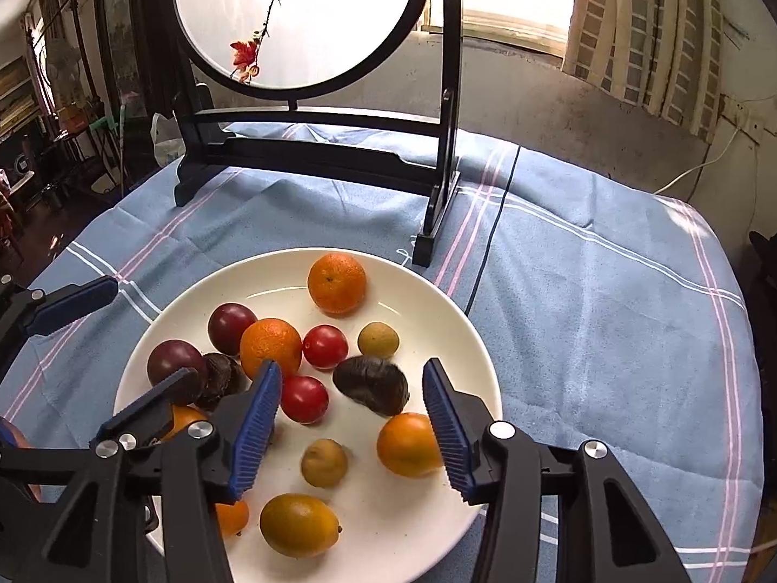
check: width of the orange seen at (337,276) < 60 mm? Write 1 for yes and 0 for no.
1
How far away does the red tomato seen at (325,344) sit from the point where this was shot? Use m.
0.212 m
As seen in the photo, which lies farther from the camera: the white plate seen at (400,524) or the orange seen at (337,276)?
the orange
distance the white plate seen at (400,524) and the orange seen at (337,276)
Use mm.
169 mm
